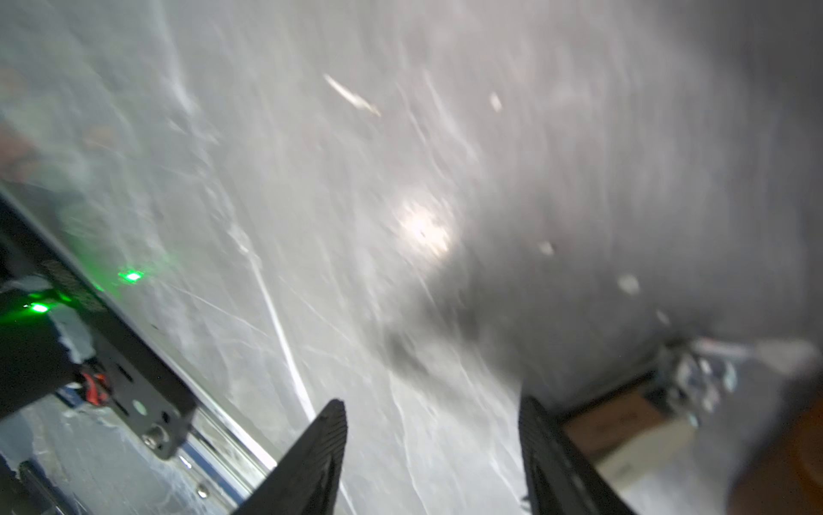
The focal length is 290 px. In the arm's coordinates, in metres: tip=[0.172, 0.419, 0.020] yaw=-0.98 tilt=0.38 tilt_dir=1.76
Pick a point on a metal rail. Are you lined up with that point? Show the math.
Metal rail: at (147, 401)
Spot straight below the gripper: (430, 392)
Offset right in the picture ≈ -0.169 m
Offset up in the picture ≈ -0.053 m
Picture right, in the arm's axes = (cos(yaw), sin(yaw)) = (cos(-0.98), sin(-0.98)) = (0.557, -0.830)
Picture up, in the arm's axes = (-sin(yaw), cos(yaw)) = (0.830, 0.557)
Move = offset right × picture right + offset up × picture up = -0.169 × (0.557, -0.830) + (-0.053) × (0.830, 0.557) = (-0.138, 0.111) m
Goal = tip + move = (0.172, 0.419) + (-0.138, 0.111) = (0.034, 0.530) m
Distance to move = √((-0.138)² + 0.111²) = 0.177 m
Lined up (within 0.02 m)? 0.177 ≥ 0.02, so no
